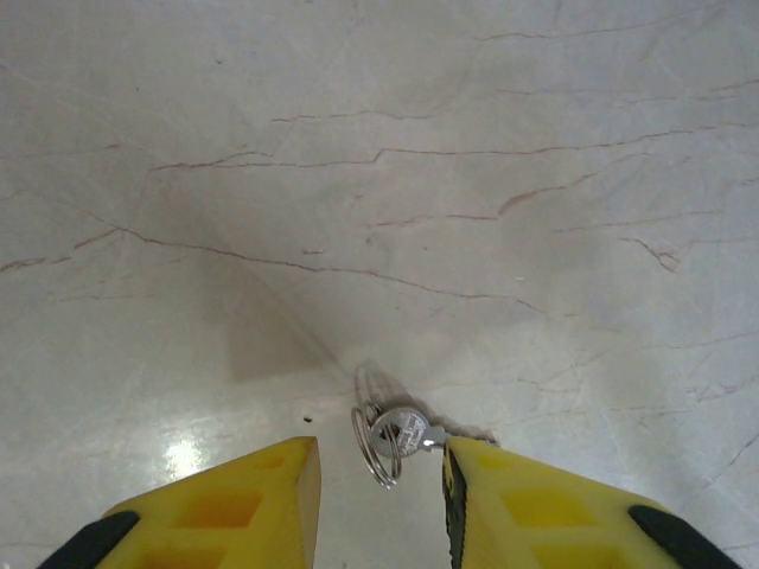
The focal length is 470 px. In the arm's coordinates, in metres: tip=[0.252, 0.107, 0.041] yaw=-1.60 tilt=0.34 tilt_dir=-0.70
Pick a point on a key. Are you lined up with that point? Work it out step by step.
Key: at (402, 430)
Where the gripper would land: (354, 396)
Offset right in the picture ≈ 0.013 m
Offset up in the picture ≈ -0.012 m
Picture right, in the arm's axes = (cos(yaw), sin(yaw)) = (cos(-1.60), sin(-1.60)) = (-0.029, -1.000)
Picture up, in the arm's axes = (-sin(yaw), cos(yaw)) = (1.000, -0.029)
Move = offset right * picture right + offset up * picture up = 0.013 * (-0.029, -1.000) + (-0.012) * (1.000, -0.029) = (-0.012, -0.013) m
New position = tip + move = (0.252, 0.107) + (-0.012, -0.013) = (0.240, 0.094) m
Distance to move = sqrt((-0.012)^2 + (-0.013)^2) = 0.018 m
Lined up (within 0.02 m)? 0.018 < 0.02, so yes
